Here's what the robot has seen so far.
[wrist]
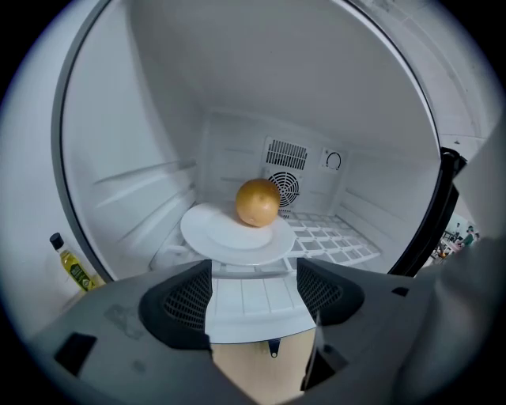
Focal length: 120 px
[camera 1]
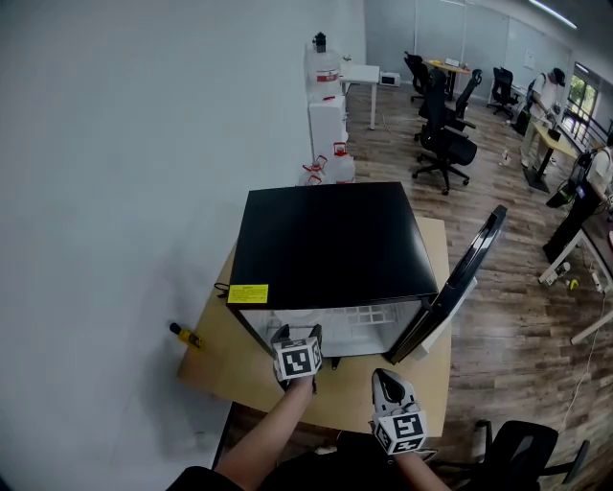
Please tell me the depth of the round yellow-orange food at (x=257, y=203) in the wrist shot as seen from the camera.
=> 15.5 centimeters.
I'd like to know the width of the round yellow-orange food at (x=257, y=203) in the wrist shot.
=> 6.2 centimeters.
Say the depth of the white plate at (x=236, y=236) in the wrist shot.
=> 14.9 centimeters.
